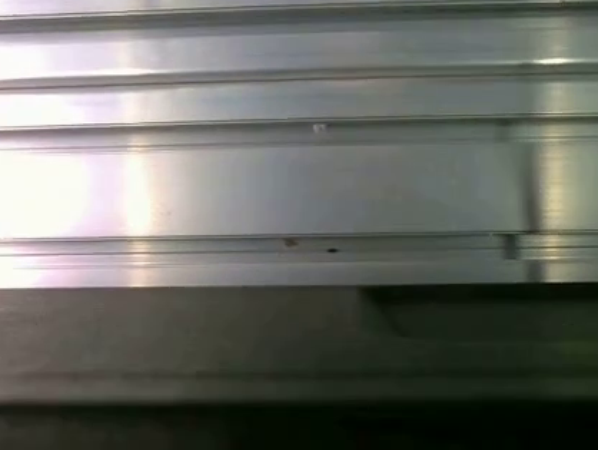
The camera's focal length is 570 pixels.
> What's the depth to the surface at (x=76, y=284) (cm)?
Roughly 24 cm from the viewpoint.
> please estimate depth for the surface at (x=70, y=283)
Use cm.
Its depth is about 24 cm.
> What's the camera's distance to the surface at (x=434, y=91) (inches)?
That's 8 in.
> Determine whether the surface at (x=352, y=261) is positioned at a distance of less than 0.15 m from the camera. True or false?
False
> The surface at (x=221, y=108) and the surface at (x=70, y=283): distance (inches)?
Around 4 in.
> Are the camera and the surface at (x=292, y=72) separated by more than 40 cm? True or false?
False
